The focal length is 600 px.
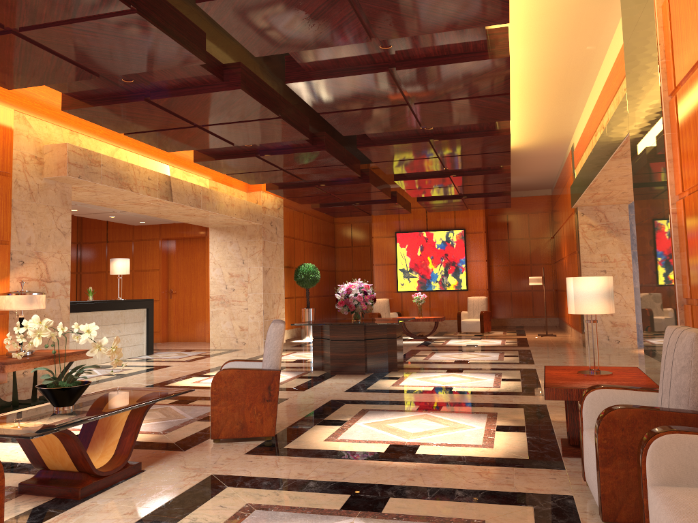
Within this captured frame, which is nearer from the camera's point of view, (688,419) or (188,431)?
(688,419)

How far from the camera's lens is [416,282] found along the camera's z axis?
1716cm

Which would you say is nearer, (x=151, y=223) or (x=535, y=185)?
(x=151, y=223)

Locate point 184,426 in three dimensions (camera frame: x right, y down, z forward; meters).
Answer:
(-1.52, 1.75, 5.57)

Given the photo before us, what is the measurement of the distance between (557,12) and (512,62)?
1461 mm

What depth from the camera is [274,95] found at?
7.03m

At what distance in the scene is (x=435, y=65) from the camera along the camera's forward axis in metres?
5.63

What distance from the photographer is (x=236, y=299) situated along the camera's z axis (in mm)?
13505

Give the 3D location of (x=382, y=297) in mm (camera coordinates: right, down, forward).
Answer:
(974, 1750, 17432)

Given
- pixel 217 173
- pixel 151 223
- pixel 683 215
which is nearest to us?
pixel 683 215

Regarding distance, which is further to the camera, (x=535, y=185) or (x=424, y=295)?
(x=535, y=185)

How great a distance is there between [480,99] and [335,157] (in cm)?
326

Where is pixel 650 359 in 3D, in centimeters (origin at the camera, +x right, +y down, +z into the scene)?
(282, 115, 564)

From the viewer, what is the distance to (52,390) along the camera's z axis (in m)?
3.79

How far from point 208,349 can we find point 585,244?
8250 millimetres

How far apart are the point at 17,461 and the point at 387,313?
12851mm

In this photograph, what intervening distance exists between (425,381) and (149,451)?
13.6ft

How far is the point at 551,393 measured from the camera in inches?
158

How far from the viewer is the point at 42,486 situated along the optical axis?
3714mm

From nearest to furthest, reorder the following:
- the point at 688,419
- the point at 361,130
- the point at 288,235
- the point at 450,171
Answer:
the point at 688,419
the point at 361,130
the point at 450,171
the point at 288,235

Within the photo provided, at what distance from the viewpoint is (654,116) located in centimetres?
505

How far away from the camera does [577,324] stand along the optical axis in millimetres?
12538

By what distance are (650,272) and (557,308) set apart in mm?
12752
